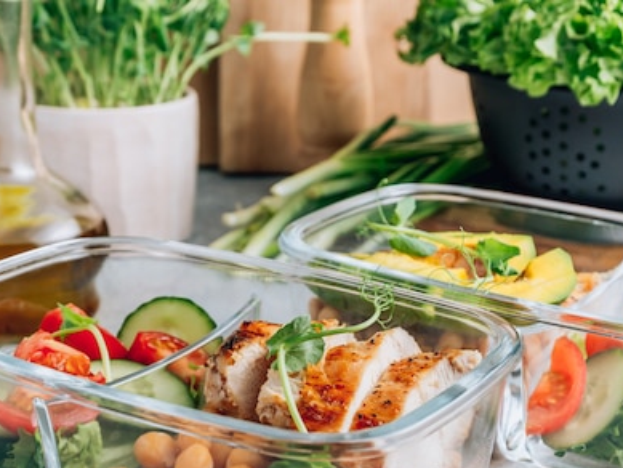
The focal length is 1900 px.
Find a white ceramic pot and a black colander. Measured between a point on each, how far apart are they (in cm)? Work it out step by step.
White ceramic pot: pixel (128, 162), depth ≈ 97.2 cm
Black colander: pixel (602, 141), depth ≈ 93.1 cm
Gap across the image ≈ 23.7 cm
Depth gap = 97.2 - 93.1 = 4.1 cm
Distance = sqrt(gap across the image^2 + depth gap^2) = sqrt(23.7^2 + 4.1^2) = 24.1 cm
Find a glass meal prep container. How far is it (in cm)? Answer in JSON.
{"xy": [199, 454], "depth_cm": 63.1}
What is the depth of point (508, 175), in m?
0.979
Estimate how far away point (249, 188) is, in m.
1.136
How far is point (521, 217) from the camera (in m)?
0.848
